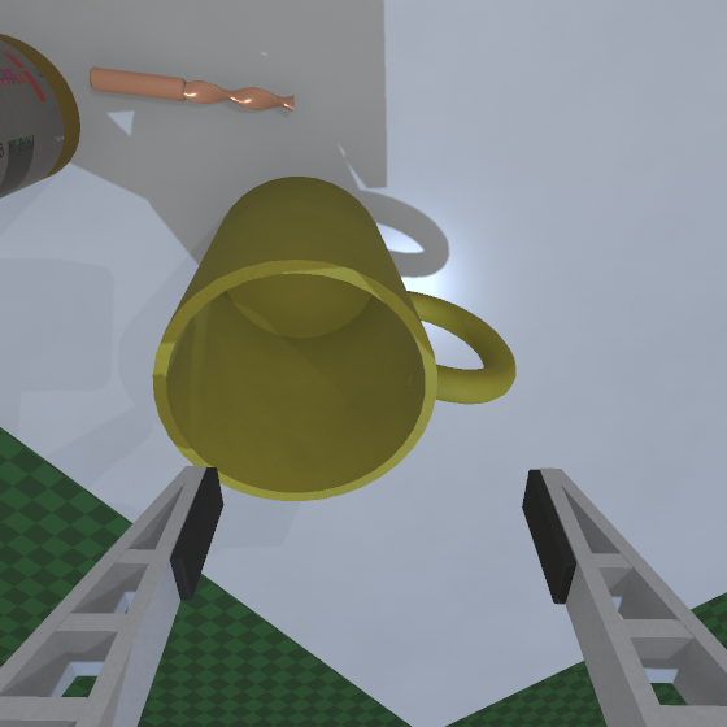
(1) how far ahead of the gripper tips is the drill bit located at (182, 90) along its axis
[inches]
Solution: The gripper's remaining advance to be level with the drill bit located at (182, 90) is 4.1 in.
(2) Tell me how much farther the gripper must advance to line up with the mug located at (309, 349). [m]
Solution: Along the gripper's pointing direction, the mug located at (309, 349) lies ahead of the fingertips by 0.099 m.
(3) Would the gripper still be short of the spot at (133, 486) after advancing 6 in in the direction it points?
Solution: no
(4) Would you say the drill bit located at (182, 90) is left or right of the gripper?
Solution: The drill bit located at (182, 90) lies to the gripper's left.
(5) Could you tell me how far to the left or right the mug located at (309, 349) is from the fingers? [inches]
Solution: Measured sideways from the fingers, the position of the mug located at (309, 349) is 1.0 in left.
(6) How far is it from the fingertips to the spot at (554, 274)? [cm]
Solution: The straight-line distance between the gripper tips and the spot at (554, 274) is 14.8 cm.
